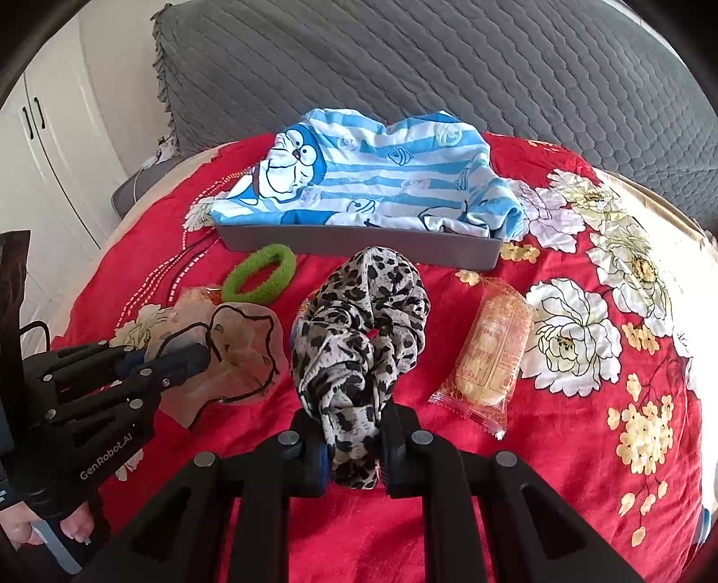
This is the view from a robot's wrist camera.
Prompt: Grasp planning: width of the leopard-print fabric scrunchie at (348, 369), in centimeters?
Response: I'd estimate 4.1 centimeters.

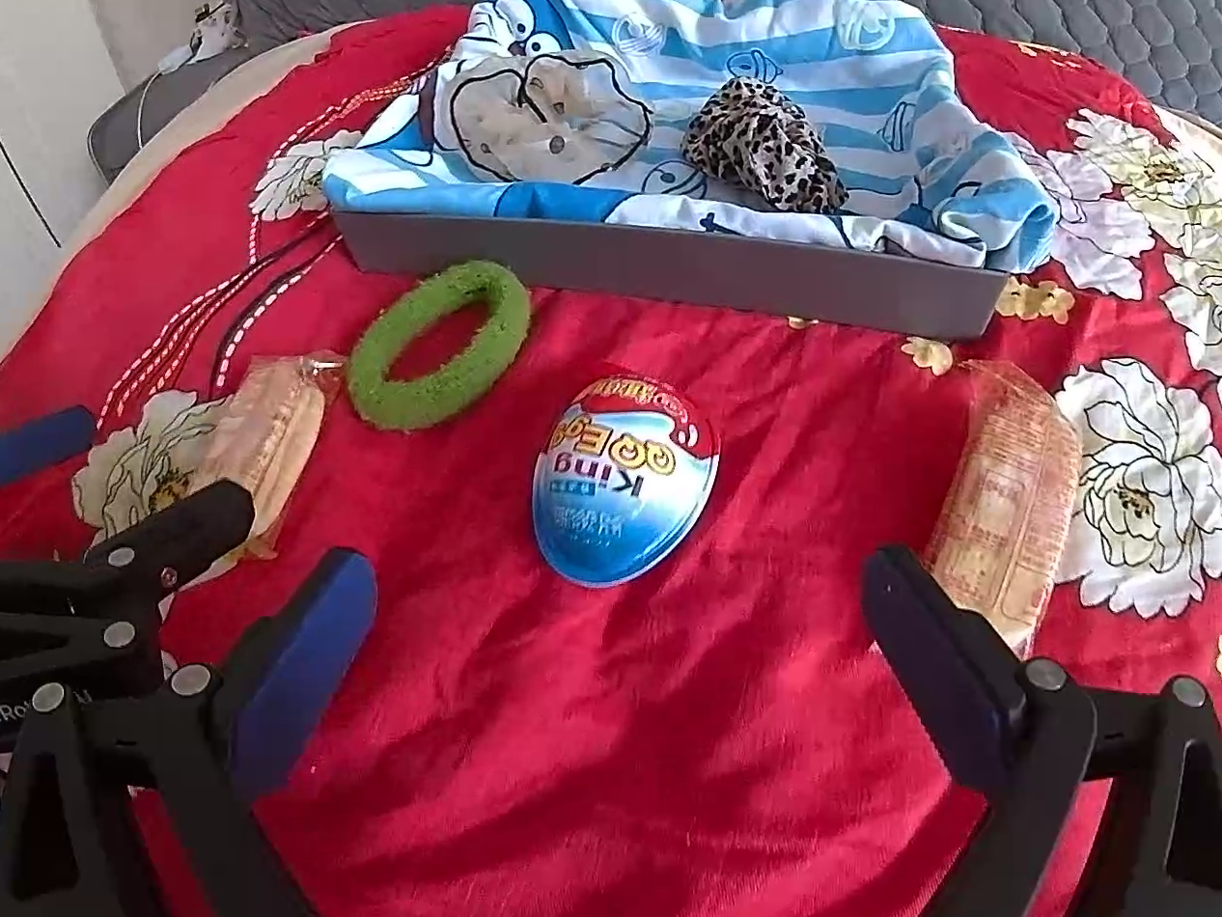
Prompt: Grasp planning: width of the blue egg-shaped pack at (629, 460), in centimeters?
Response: I'd estimate 4.7 centimeters.

